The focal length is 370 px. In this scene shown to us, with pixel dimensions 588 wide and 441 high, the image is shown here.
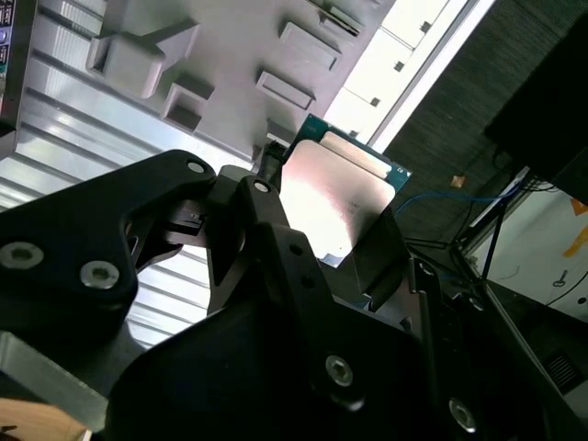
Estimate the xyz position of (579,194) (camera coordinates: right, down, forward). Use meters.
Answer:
(0.740, -0.061, 0.929)

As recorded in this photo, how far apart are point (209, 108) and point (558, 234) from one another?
140.6 centimetres

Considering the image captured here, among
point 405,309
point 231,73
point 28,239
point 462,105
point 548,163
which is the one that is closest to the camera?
point 28,239

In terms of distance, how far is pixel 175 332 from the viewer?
54.3 cm

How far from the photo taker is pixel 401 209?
1413 mm

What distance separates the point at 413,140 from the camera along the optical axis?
1272mm

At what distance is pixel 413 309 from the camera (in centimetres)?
10.2

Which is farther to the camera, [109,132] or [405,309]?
[109,132]

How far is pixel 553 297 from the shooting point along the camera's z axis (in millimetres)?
1481

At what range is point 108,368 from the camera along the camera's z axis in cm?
6.2

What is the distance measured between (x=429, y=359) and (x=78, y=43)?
386 mm

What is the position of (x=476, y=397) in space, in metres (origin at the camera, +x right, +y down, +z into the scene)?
(0.039, 0.038, 0.076)

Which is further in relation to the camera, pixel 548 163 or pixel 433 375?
pixel 548 163

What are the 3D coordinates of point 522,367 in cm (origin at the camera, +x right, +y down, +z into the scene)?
(6.3, 4.1, 9.8)

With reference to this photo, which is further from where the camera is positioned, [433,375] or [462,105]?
[462,105]

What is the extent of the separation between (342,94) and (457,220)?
1232 mm

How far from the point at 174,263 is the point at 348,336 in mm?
444

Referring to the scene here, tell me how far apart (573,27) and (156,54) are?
1332 millimetres

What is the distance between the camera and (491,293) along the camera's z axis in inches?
45.63

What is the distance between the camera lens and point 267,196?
112 mm

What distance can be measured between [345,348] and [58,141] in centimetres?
42.1

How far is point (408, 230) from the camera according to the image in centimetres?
146.7

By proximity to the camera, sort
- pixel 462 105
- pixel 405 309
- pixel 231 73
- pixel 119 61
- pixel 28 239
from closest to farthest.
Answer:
pixel 28 239 → pixel 405 309 → pixel 119 61 → pixel 231 73 → pixel 462 105
